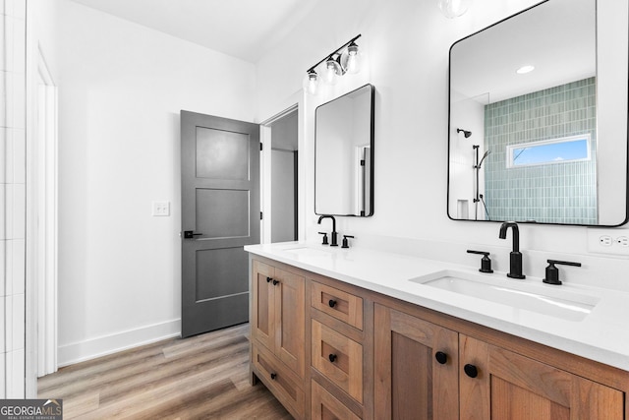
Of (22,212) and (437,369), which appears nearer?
(437,369)

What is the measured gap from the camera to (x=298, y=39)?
241 centimetres

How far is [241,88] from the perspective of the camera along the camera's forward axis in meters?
3.03

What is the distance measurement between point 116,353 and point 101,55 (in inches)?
94.8

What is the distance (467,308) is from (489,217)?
2.05 ft

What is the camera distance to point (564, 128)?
1013 millimetres

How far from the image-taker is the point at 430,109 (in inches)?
56.8

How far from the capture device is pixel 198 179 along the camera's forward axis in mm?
2633

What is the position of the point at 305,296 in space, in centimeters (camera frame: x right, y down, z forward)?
(-4, 41, 138)

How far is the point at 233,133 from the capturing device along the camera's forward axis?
2.84 meters

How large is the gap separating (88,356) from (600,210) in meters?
3.21

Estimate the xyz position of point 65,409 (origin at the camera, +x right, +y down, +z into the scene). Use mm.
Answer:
(-1443, 1156, 1678)

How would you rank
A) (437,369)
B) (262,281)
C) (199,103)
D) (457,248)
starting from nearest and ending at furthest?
(437,369) → (457,248) → (262,281) → (199,103)

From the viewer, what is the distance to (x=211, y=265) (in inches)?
107

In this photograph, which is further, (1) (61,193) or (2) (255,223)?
(2) (255,223)

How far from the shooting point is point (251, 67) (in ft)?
10.2

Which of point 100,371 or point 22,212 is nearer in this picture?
point 22,212

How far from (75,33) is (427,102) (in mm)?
2646

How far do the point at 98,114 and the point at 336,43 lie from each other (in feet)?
6.37

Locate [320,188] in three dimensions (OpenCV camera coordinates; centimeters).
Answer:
(5, -17, 221)

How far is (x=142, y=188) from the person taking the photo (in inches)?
98.4

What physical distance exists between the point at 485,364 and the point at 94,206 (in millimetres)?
2710

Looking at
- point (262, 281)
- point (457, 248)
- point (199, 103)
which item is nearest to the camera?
point (457, 248)
